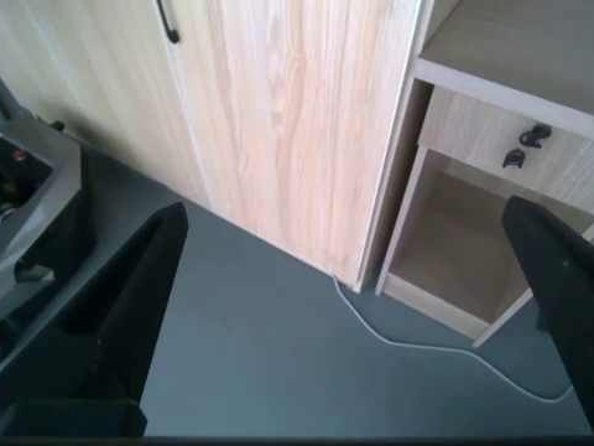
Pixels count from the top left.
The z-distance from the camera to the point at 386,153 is 62.3 centimetres.
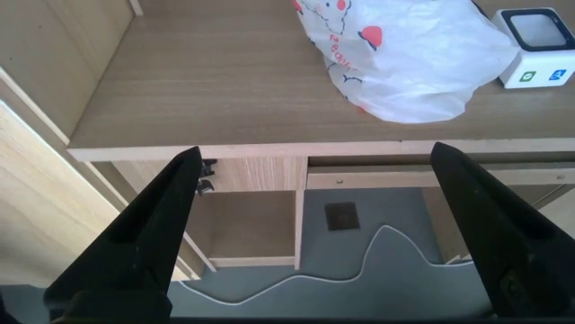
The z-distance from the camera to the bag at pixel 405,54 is 32.7 centimetres.
